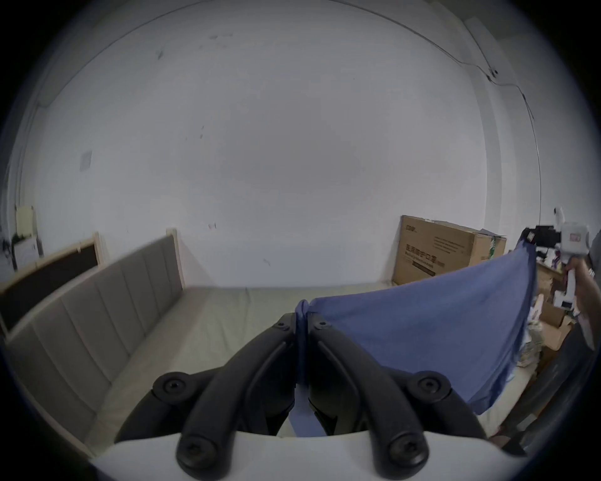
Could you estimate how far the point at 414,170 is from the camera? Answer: 108 centimetres
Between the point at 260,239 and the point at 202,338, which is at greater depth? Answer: the point at 260,239
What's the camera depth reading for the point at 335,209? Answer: 108 centimetres
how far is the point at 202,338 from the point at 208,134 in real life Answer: 110 centimetres
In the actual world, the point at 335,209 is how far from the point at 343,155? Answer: 35 centimetres
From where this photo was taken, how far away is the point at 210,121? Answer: 83 centimetres
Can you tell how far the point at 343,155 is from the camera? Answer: 100 centimetres
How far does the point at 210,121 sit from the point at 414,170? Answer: 142 centimetres
